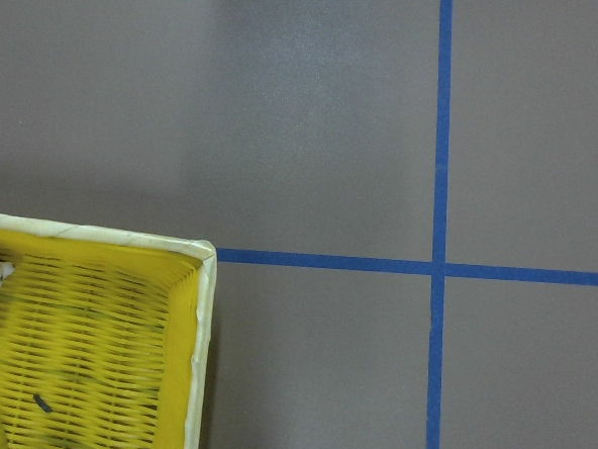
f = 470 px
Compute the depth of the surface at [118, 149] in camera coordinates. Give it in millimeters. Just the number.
359
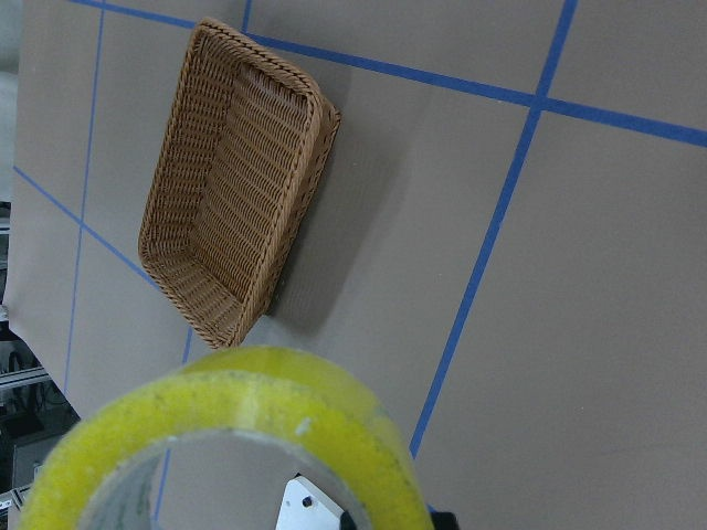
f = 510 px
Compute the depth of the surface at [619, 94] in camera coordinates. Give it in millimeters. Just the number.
372
